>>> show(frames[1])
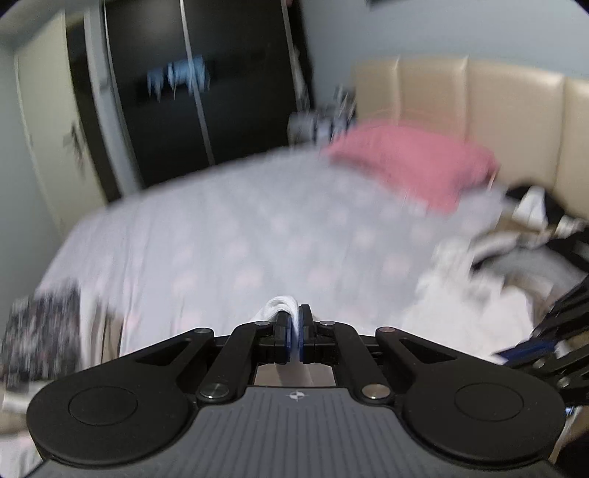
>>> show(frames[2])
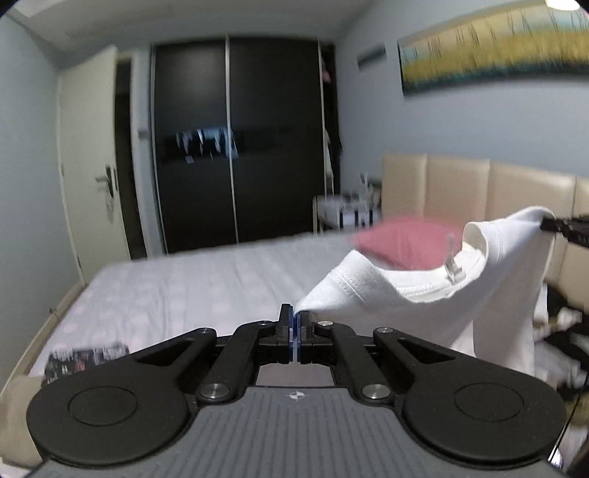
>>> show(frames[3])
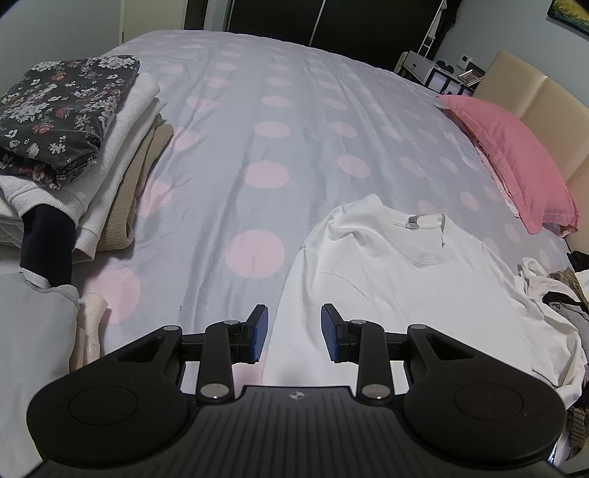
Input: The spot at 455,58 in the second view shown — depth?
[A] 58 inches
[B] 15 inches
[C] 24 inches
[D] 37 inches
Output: [D]
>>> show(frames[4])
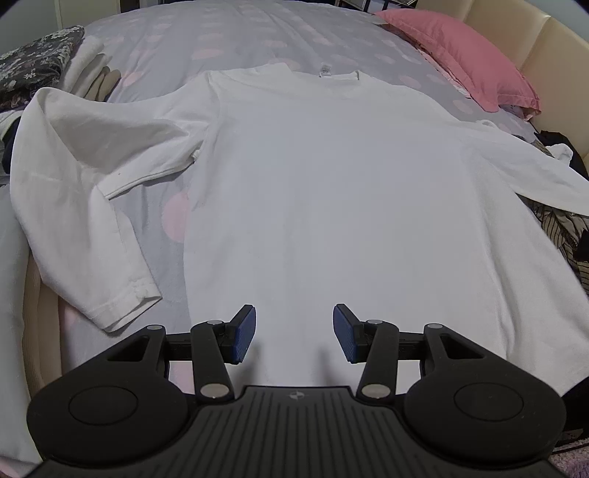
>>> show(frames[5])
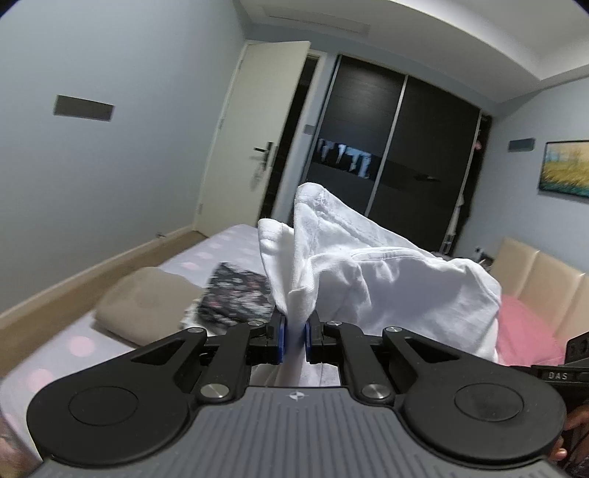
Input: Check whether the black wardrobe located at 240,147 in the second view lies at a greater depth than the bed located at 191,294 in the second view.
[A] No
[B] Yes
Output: [B]
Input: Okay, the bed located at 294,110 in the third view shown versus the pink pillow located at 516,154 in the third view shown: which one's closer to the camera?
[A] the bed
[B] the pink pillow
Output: [A]
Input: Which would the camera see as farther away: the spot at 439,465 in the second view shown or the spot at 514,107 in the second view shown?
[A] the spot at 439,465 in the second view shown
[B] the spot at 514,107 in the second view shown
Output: [B]
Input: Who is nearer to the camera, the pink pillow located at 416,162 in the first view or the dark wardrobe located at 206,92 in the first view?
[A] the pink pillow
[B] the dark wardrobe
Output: [A]
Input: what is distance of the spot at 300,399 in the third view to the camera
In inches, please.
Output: 2 inches
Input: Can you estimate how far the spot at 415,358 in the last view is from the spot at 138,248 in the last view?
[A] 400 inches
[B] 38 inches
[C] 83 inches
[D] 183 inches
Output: [C]
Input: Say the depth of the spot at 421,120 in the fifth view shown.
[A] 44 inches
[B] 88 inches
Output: [B]
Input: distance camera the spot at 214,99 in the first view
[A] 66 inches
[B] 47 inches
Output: [A]
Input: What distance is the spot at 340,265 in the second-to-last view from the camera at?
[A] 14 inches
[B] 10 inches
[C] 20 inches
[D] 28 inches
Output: [B]
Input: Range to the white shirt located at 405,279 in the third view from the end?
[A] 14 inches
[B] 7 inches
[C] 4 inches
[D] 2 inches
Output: [A]
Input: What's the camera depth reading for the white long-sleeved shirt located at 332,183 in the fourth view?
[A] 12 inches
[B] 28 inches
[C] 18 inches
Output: [A]
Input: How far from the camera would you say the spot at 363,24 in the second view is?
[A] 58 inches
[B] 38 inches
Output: [A]
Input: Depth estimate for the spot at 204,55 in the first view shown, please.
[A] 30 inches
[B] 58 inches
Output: [B]
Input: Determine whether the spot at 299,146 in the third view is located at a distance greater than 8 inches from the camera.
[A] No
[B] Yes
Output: [B]
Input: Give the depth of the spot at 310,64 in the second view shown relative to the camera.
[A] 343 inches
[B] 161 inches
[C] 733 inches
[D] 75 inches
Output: [D]
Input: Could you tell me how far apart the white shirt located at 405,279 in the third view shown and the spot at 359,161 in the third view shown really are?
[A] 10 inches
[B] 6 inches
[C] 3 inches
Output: [A]
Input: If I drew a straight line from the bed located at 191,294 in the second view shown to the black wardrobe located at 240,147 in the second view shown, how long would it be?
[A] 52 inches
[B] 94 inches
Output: [A]
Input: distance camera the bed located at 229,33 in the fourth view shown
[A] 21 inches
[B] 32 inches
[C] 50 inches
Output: [A]
